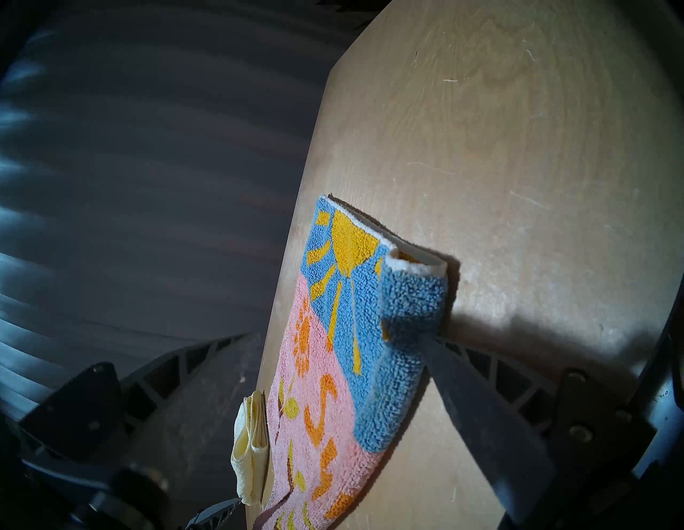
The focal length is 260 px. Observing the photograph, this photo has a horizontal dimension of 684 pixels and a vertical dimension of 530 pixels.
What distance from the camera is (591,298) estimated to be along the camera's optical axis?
0.214ft

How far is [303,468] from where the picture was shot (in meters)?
0.229

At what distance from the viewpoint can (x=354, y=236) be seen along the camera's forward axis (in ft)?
0.697

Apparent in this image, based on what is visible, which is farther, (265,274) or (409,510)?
(265,274)

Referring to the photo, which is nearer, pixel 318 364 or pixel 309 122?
pixel 318 364

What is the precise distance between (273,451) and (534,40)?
499mm

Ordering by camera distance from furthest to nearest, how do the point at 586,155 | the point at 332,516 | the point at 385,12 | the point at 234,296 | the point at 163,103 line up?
1. the point at 234,296
2. the point at 163,103
3. the point at 385,12
4. the point at 332,516
5. the point at 586,155

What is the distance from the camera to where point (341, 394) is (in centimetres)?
18.8

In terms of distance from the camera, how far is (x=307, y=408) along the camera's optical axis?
9.53 inches

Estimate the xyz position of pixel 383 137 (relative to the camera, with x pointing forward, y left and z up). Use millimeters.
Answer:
(219, -39, 110)

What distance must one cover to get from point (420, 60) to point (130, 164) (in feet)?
3.649

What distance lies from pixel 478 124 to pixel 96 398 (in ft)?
0.581

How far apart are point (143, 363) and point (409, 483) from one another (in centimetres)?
150.5

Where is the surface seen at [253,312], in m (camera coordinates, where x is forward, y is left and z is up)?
(1.228, 0.406, -0.237)

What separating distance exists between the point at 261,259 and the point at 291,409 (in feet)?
2.981

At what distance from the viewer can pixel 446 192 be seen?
136 mm

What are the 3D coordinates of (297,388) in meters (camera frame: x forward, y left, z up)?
(0.295, 0.048, -0.145)

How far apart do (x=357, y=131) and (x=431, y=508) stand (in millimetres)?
321

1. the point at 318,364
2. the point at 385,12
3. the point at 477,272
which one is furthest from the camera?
the point at 385,12

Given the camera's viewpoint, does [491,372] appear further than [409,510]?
No

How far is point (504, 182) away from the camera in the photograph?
102mm

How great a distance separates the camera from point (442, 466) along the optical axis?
0.103 m

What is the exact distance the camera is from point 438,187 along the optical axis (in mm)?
142
